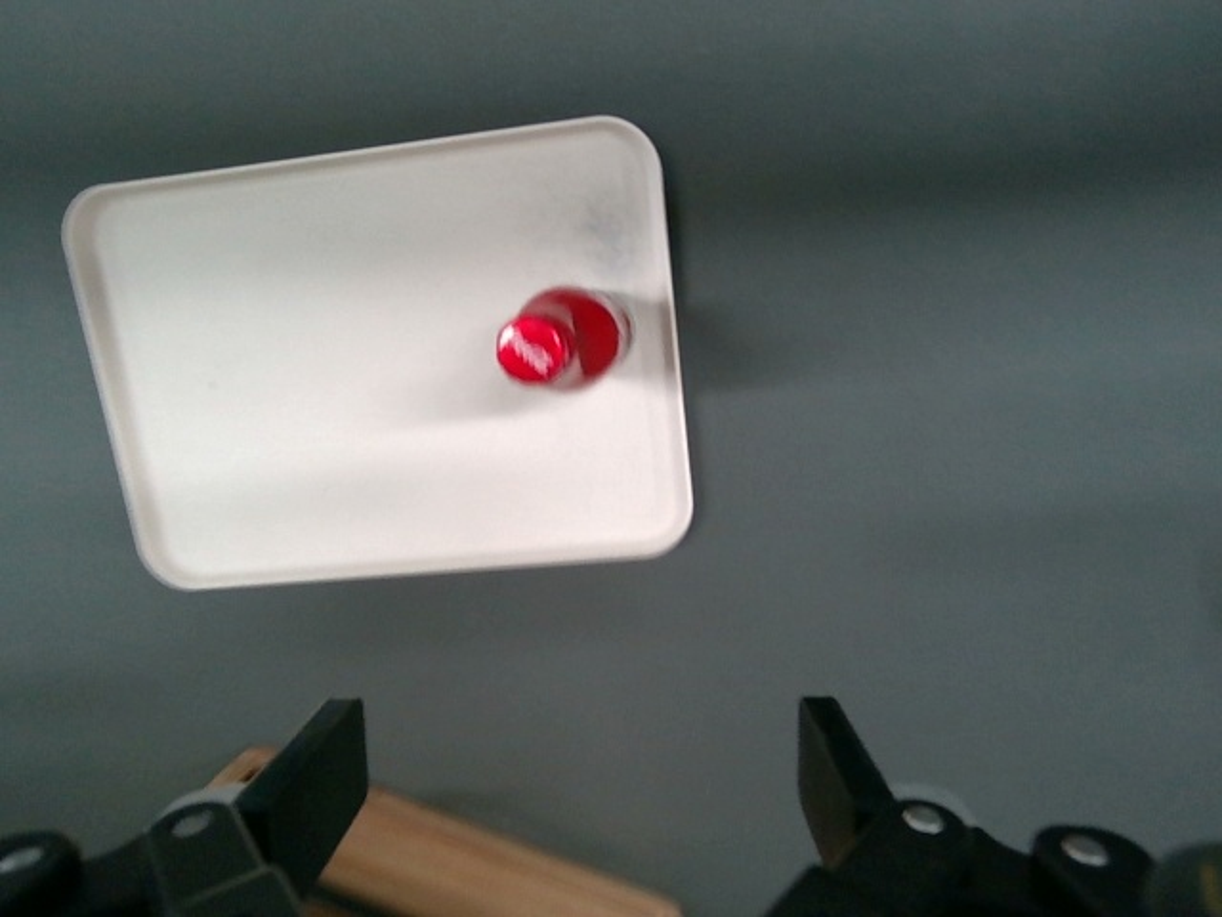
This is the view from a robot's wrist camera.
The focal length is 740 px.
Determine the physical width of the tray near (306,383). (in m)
Roughly 0.271 m
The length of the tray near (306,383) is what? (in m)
Roughly 0.386 m
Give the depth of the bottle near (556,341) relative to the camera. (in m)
Roughly 0.276 m
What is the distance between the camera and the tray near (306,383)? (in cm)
Roughly 47.6 cm
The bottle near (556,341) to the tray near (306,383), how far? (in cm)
Roughly 26.9 cm
